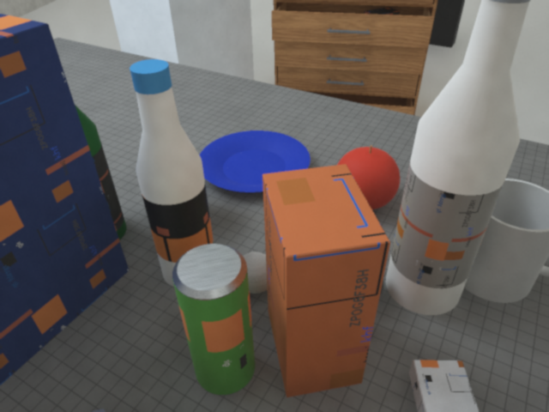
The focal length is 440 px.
the plate at (251, 159) range from camera (millimetres)	656
the box at (322, 275) or the bottle at (168, 170) farther away	bottle
the can at (216, 316)/pixel (173, 232) closer to camera	can at (216, 316)
sensor-to-pixel (215, 27) distance (millimetres)	1555
farther of pixel (23, 75) and pixel (147, 247)	pixel (147, 247)
pixel (491, 19) z-depth (millimetres)	287
point-to-point distance pixel (173, 232)–the plate at (251, 159) (millimetres)	265
